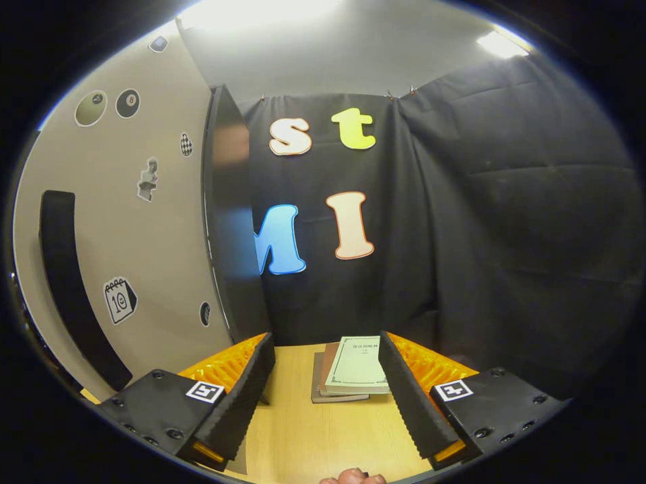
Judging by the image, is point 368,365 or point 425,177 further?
point 425,177

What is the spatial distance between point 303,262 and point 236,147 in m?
0.501

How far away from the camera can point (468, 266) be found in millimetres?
655

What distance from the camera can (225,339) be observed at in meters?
0.323

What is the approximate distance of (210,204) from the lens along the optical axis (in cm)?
33.2

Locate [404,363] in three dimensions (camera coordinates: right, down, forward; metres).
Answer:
(0.045, 0.075, 0.094)

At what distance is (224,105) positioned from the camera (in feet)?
1.152

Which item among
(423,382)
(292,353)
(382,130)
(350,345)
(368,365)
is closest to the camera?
(423,382)

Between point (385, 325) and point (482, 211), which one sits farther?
point (385, 325)

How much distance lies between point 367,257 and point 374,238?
0.086 metres

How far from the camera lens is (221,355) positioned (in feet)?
0.329

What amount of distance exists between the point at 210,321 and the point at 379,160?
2.826ft

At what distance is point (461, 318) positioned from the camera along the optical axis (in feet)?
2.181

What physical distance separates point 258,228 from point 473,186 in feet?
2.632

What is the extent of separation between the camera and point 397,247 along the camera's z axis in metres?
0.796

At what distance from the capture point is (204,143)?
12.51 inches

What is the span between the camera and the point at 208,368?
8.3 cm

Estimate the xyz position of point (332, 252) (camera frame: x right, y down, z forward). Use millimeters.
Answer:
(34, 44, 797)

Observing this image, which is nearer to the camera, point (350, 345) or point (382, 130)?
point (350, 345)

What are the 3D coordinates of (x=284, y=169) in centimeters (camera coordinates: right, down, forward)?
(-14.9, -32.2, 78.9)

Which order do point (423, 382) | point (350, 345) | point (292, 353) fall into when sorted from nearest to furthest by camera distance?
point (423, 382), point (350, 345), point (292, 353)

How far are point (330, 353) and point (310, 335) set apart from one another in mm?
195

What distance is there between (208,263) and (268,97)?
97.5 centimetres
